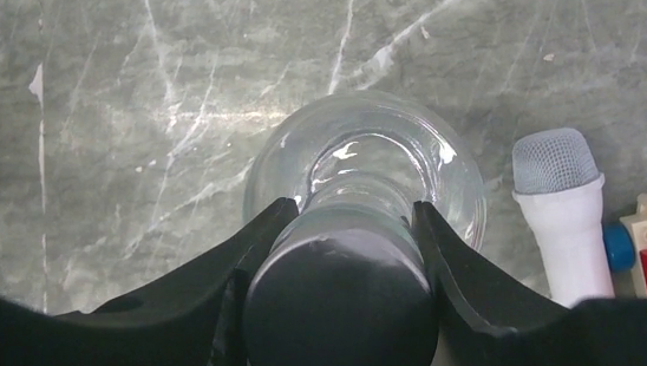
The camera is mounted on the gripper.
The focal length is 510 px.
Operator: At what distance from the camera does point x=322, y=287 appear? Give it in centimeters. Roughly is fine.
Robot: 9 centimeters.
Operator: Which is the more faraway one, point x=562, y=210 or point x=537, y=254?
Robot: Point x=537, y=254.
Operator: Point x=639, y=159 is how far from the camera? Give it in centimeters. Roughly is fine.
Robot: 30 centimeters.
Operator: please estimate depth for point x=121, y=85
Give it in centimeters. Roughly is fine.
Robot: 35 centimeters.
